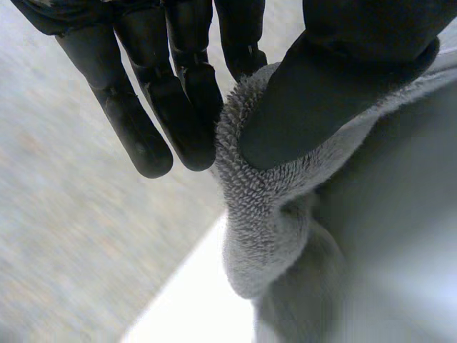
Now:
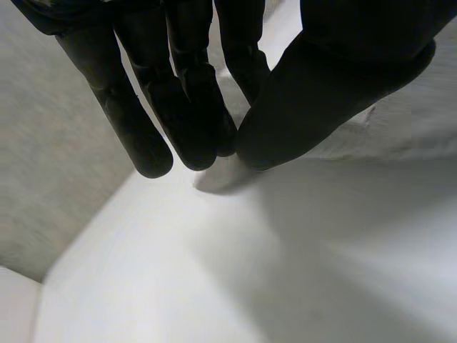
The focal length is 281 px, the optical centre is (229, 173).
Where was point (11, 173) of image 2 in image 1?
[65, 272]
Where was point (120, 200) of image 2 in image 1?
[167, 303]
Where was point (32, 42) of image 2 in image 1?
[92, 146]
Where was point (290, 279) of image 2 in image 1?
out of view
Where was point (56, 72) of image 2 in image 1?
[111, 171]
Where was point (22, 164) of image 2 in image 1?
[75, 263]
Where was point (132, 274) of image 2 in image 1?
out of view
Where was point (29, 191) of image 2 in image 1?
[80, 290]
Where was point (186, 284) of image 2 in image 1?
out of view
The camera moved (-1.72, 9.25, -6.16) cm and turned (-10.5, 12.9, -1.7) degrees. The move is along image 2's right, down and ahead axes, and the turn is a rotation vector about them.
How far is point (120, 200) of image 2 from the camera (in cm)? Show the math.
Same point in image 1: (167, 303)
Lens distortion: small
Without the rotation = (167, 303) rotated by (10.5, -12.9, 1.7) degrees = (99, 249)
Parallax in y = 249 - 200 = 49 px
Pixels from centre = 249 - 173 = 76 px
Depth = (focal length * move down - pixels from centre * move ahead) / parallax = (281 * 9.25 - 76 * (-6.16)) / 49 = (2599.25 - (-468.16)) / 49 = 3067.41 / 49 = 62.6 cm
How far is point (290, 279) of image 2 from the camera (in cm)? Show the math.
Same point in image 1: out of view, so can't triangulate
Depth: about 20.5 cm
